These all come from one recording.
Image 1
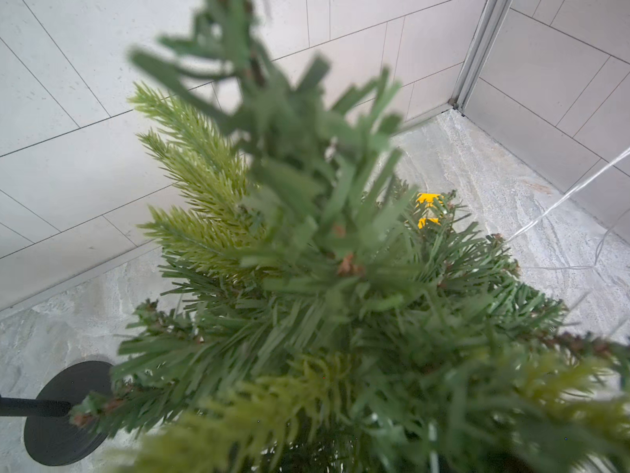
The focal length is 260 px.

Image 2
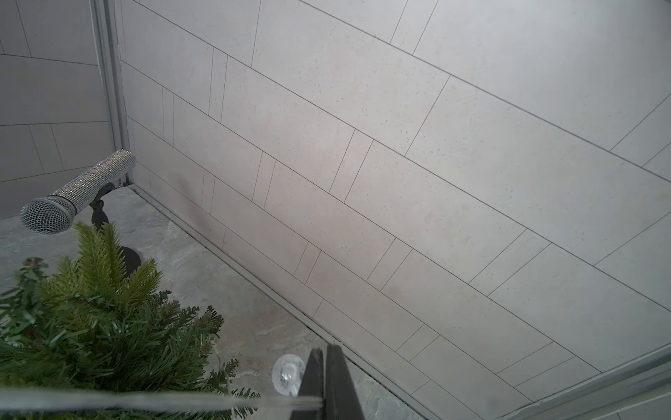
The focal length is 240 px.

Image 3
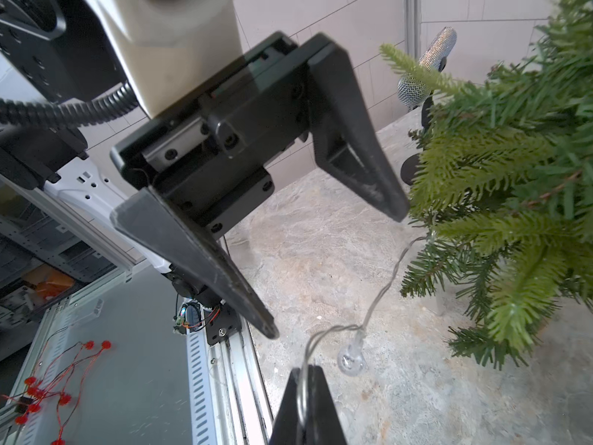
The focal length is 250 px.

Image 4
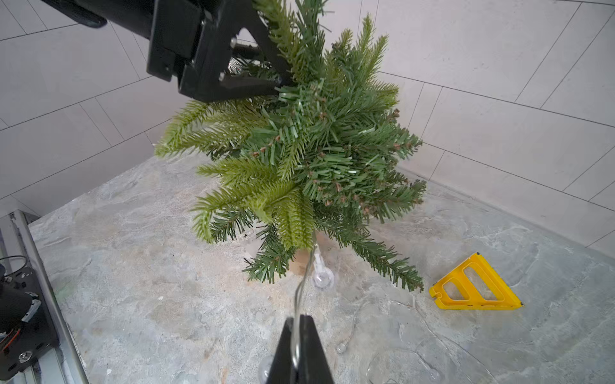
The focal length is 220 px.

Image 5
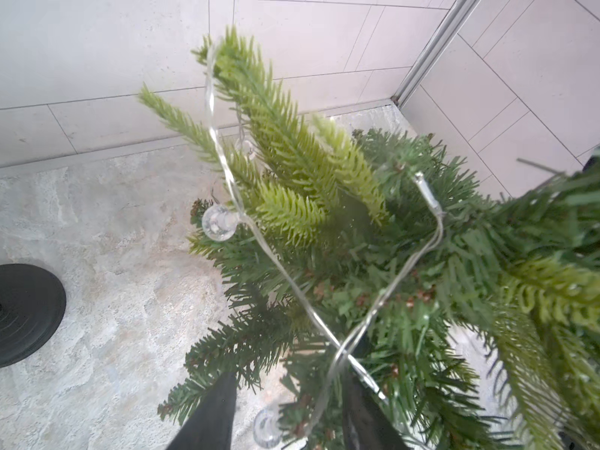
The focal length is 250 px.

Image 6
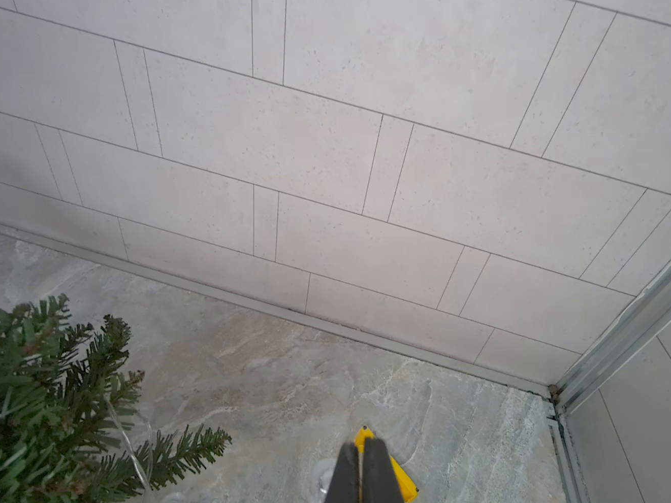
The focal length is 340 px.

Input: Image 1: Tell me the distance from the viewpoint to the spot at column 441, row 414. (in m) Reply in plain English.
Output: 0.063 meters, roughly.
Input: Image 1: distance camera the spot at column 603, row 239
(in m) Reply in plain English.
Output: The spot at column 603, row 239 sits about 0.429 meters away.
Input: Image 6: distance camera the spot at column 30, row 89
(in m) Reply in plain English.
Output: The camera is 0.498 meters from the spot at column 30, row 89.
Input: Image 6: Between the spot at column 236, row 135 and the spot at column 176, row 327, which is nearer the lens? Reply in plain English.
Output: The nearer one is the spot at column 236, row 135.
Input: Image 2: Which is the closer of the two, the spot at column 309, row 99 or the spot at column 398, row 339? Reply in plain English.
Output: The nearer one is the spot at column 309, row 99.
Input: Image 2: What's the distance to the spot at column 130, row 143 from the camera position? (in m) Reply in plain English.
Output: That's 0.714 meters.
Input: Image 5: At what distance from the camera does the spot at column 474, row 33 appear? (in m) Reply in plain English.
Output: Approximately 0.601 meters.
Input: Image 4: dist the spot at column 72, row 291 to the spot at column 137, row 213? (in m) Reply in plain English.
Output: I'd say 0.186 meters.
